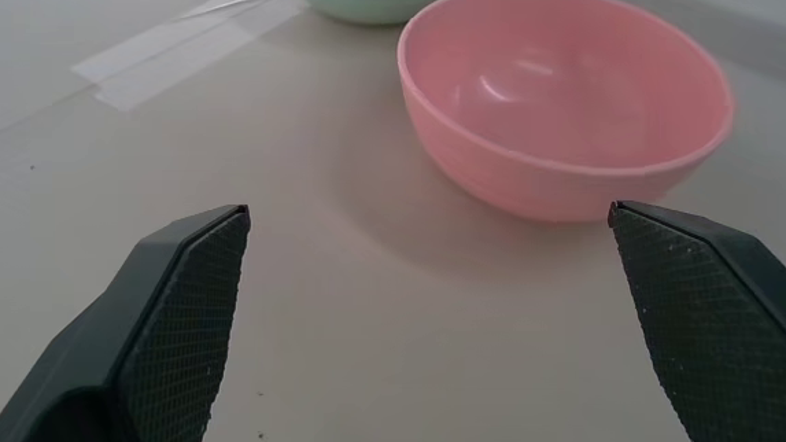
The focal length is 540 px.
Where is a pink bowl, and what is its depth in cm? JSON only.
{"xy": [567, 103], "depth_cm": 27.5}
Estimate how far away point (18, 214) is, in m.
0.229
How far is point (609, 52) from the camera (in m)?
0.271
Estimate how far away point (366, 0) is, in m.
0.320
